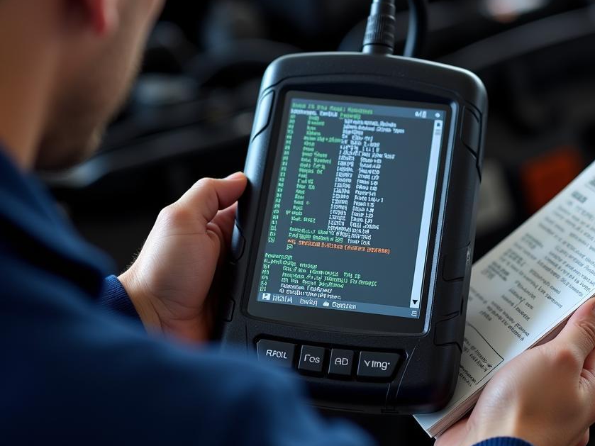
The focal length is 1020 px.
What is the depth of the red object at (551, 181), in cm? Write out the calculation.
Edge pixels: (524, 199), (579, 152)
Physical size ≈ 9.8 cm
Size in the image = √((579 − 524)² + (199 − 152)²) = 72 px
Depth = focal length × physical size / size in the image = 1020 × 9.8 / 72 = 138.8 cm
